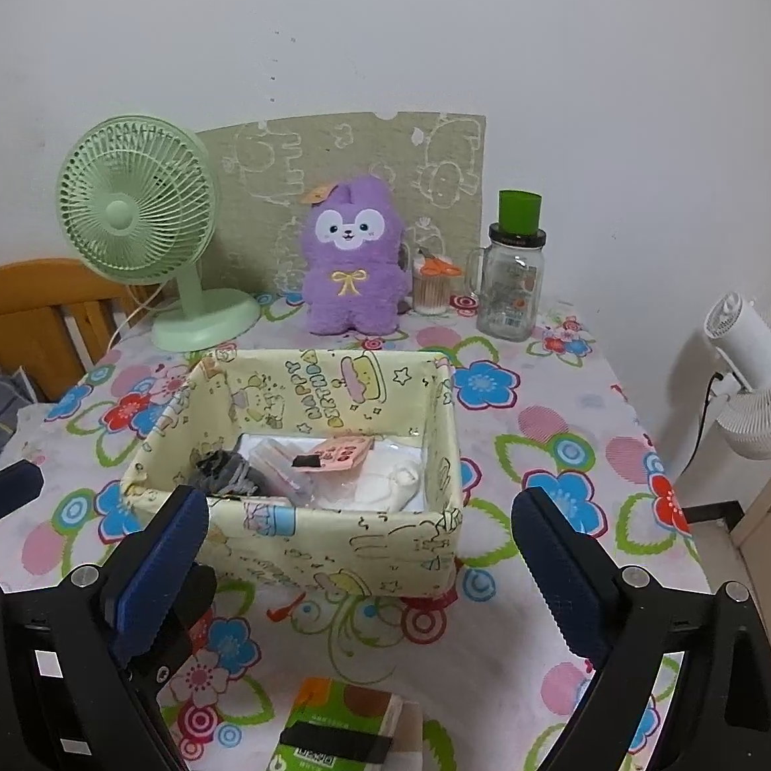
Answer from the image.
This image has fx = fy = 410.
The breadth of the purple plush is about 4.9 inches.
The range from the camera to the yellow cartoon-print box is 13.1 inches.
Along the camera's viewing axis, the purple plush is 19.8 inches out.
